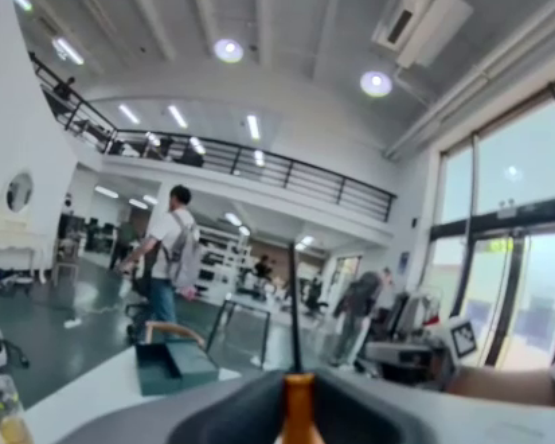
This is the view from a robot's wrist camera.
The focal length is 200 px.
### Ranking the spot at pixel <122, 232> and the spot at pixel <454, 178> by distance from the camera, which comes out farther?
the spot at pixel <122, 232>

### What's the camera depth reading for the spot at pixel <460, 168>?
~2.86 m

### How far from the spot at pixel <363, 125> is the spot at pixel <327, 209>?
~2.50 m

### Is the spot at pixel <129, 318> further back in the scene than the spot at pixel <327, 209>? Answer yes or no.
no

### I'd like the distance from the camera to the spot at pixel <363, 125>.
~4.68 m

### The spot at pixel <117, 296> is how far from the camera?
~2.76 m

